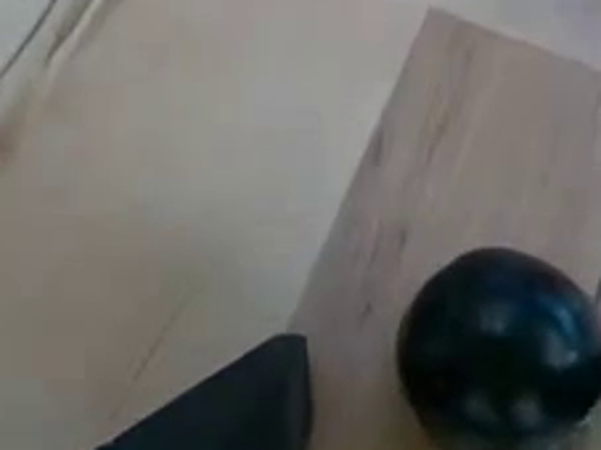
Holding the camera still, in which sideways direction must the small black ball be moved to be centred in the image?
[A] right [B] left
[B]
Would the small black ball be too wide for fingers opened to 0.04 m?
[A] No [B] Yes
[A]
